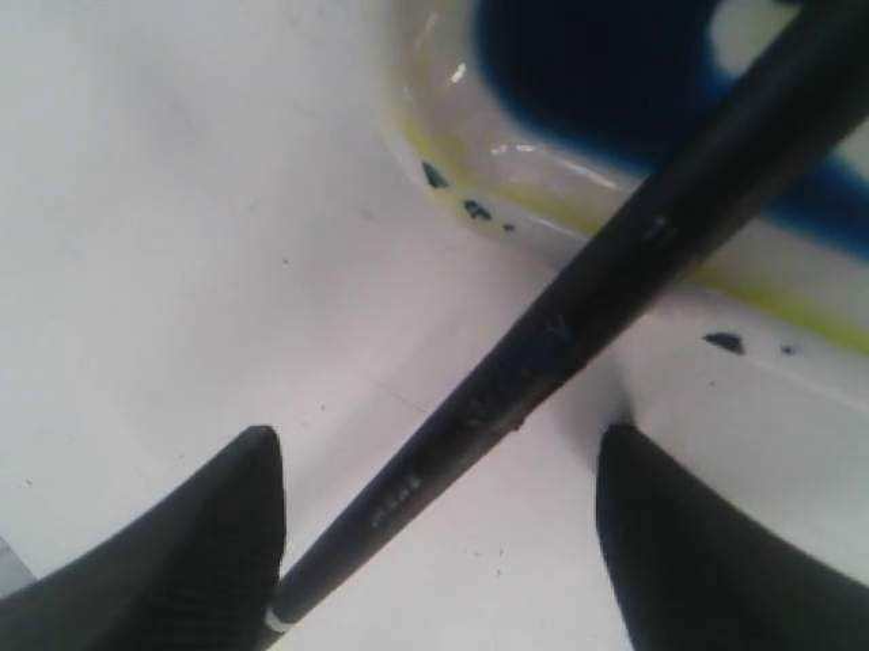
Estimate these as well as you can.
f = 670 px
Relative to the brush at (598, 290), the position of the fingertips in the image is lower.
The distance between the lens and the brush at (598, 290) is 4 in.
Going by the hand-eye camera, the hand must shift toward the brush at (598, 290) up.
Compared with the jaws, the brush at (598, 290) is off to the right.
